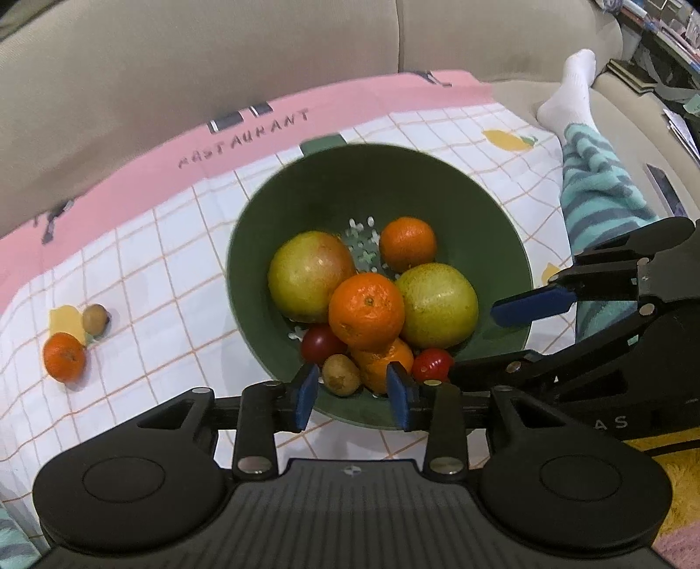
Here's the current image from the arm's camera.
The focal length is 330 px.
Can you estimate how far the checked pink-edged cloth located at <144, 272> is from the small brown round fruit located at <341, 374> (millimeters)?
That's roughly 205 millimeters.
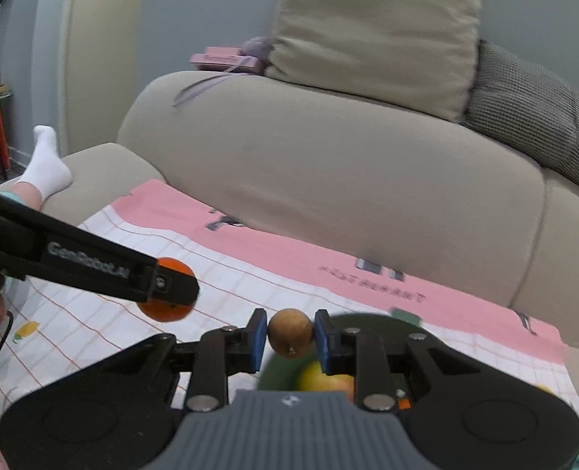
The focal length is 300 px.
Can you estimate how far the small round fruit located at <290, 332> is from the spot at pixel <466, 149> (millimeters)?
That's roughly 485 millimeters.
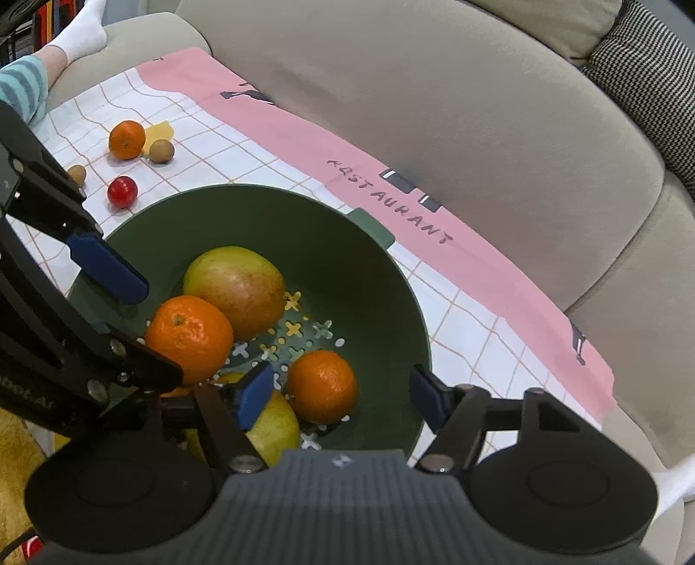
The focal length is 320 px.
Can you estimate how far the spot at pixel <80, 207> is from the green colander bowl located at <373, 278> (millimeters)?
That's roughly 171 millimeters.
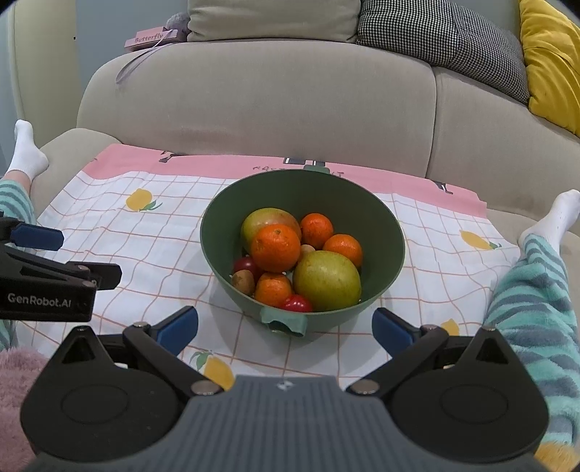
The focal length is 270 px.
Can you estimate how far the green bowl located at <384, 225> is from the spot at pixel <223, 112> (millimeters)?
That's roughly 437 millimeters.
